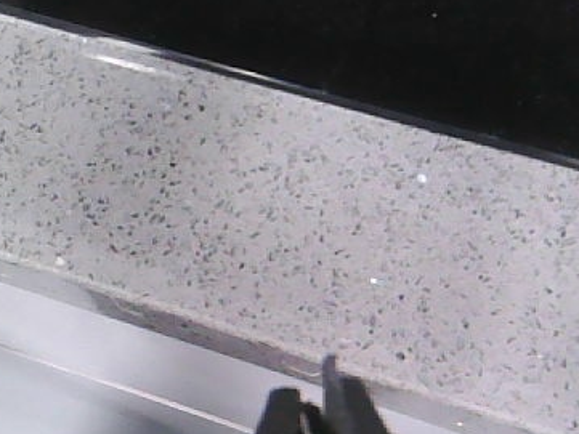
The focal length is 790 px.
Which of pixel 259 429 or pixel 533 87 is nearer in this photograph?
pixel 259 429

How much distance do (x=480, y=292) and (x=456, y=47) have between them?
0.285ft

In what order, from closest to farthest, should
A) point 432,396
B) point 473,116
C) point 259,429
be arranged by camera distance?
point 259,429 → point 432,396 → point 473,116

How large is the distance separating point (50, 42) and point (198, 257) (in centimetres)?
10.0

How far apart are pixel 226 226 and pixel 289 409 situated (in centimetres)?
15.8

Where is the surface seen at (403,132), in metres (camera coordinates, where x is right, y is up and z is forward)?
(0.038, 0.029, 0.266)

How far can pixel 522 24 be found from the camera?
0.274 metres

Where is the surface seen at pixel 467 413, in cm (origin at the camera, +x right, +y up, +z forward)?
(5.2, -5.8, 23.0)

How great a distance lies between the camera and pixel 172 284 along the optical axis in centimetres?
24.9

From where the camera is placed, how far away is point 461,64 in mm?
269

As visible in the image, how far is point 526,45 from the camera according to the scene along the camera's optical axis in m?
0.270

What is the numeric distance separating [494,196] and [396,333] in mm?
56

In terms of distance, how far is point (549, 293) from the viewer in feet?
0.789

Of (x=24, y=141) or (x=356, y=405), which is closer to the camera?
(x=356, y=405)

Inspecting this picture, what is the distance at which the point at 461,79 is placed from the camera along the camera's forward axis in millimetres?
267

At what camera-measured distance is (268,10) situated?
0.283 meters

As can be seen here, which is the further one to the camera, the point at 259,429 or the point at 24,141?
the point at 24,141

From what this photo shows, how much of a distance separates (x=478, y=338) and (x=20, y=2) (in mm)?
200

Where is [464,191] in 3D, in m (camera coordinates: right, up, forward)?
(0.057, 0.008, 0.256)

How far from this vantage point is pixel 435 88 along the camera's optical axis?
0.266m

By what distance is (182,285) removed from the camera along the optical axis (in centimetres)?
24.9

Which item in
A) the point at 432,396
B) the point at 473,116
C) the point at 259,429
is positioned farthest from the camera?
the point at 473,116

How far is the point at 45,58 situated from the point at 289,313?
0.422 feet
